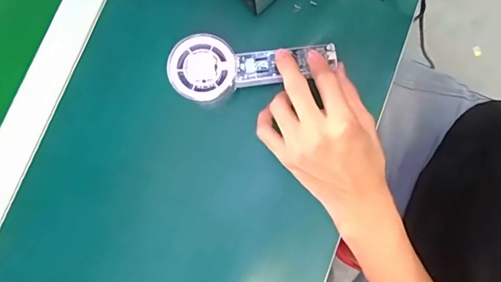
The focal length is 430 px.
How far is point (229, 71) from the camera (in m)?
0.376
